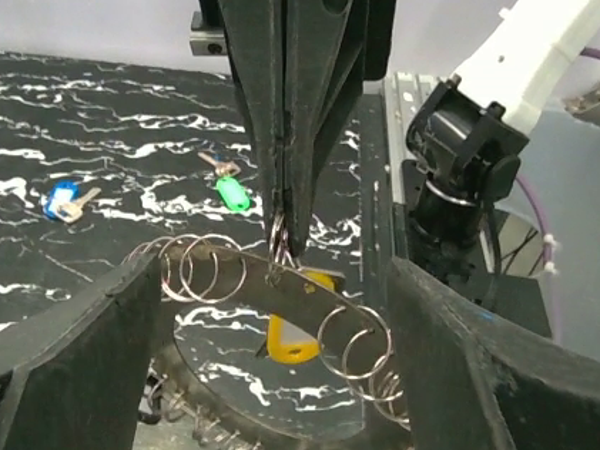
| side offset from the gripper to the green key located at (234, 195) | 4.3 cm to the left |
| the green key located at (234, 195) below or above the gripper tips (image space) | above |
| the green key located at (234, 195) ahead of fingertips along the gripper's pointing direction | 28.0 cm |
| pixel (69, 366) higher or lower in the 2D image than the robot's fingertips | lower |
